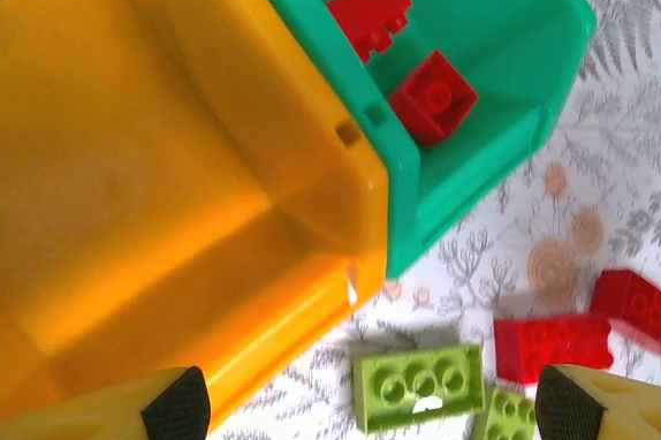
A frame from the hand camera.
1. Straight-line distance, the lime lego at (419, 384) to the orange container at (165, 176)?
The distance of the lime lego at (419, 384) from the orange container at (165, 176) is about 143mm.
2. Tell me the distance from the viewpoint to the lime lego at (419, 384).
The range from the camera to the lime lego at (419, 384) is 208mm.
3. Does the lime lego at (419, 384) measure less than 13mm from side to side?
no
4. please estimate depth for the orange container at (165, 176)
The estimated depth of the orange container at (165, 176) from the camera is 177mm.
